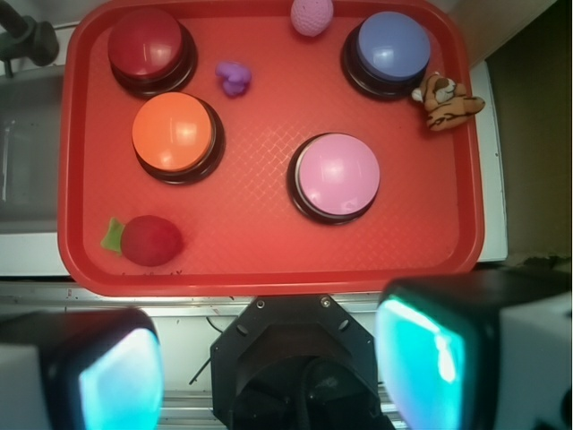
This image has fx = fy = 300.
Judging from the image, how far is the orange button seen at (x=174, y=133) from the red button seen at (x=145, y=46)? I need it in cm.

9.2 cm

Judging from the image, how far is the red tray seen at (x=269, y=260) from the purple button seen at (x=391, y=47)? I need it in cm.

22.8 cm

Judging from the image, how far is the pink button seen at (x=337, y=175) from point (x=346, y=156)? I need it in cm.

1.9 cm

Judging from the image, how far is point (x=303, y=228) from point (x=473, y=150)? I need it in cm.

18.7 cm

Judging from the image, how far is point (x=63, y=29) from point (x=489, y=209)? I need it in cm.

50.0 cm

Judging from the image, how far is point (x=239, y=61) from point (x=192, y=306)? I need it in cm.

24.7 cm

